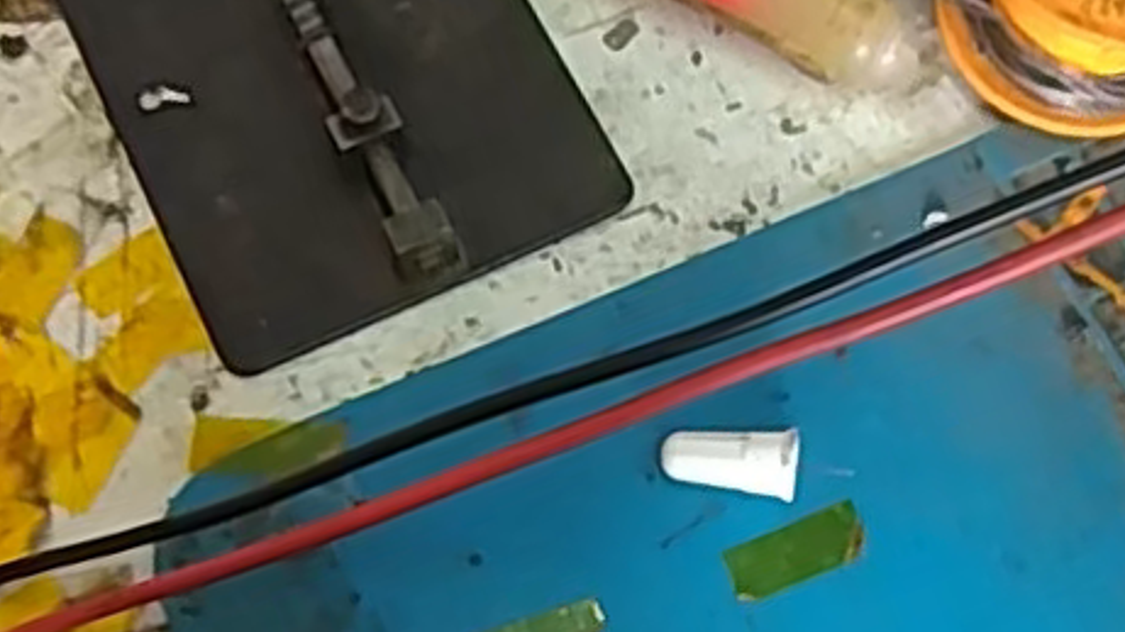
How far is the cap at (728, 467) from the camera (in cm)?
22.8
